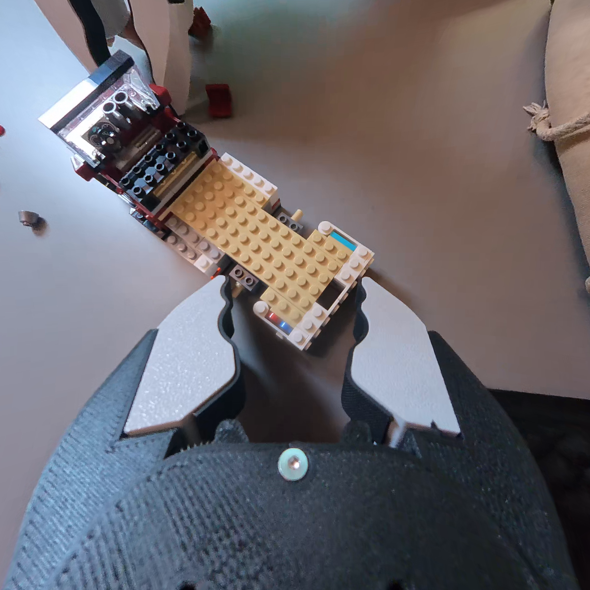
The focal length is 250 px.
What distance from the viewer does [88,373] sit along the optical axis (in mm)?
142

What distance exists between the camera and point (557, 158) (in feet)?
0.527

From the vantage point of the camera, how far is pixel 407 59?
0.595ft

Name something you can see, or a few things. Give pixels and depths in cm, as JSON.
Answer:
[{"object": "brick-built truck", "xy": [255, 236], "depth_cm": 13.7}, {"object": "beige cushion", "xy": [568, 127], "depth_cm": 13.9}, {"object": "grey table", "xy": [415, 159], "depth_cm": 16.5}]

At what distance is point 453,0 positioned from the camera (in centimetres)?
19.1

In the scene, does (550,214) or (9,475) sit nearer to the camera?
(9,475)

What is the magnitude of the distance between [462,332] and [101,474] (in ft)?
0.536

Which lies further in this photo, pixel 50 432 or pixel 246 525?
pixel 50 432

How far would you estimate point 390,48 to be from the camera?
7.23 inches

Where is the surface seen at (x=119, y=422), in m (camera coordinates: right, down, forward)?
(-0.043, 0.031, 0.060)

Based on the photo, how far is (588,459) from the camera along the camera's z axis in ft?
0.356

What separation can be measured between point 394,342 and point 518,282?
0.117 meters

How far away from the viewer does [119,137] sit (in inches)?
4.99

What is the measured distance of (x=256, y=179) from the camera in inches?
5.55

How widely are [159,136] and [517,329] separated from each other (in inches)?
9.00

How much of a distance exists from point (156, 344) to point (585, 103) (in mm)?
241

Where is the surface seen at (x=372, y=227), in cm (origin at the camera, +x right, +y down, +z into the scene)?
(4.9, -4.2, 15.6)

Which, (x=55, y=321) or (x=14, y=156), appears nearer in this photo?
(x=55, y=321)
